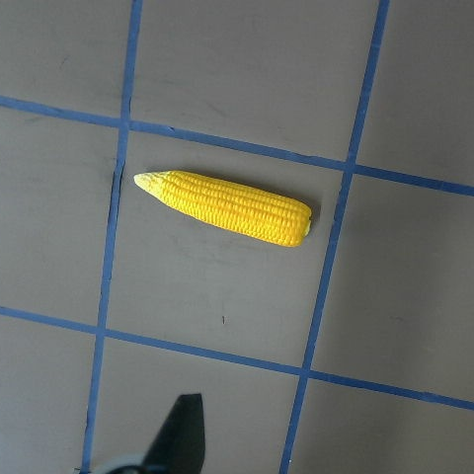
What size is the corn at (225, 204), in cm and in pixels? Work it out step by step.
Physical span ≈ 18.5 cm
Endpoints: (135, 178), (308, 228)
Span in pixels = √((308 - 135)² + (228 - 178)²) = 180 px
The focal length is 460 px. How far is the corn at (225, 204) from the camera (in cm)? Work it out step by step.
Distance from the camera = focal length × physical span / span in pixels = 460 × 18.5 / 180 = 47.3 cm
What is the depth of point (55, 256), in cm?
51.4
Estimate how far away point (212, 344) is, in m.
0.52
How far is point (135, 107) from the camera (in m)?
0.48
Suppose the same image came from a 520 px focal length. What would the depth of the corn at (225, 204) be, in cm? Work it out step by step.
Distance from the camera = focal length × physical span / span in pixels = 520 × 18.5 / 180 = 53.4 cm
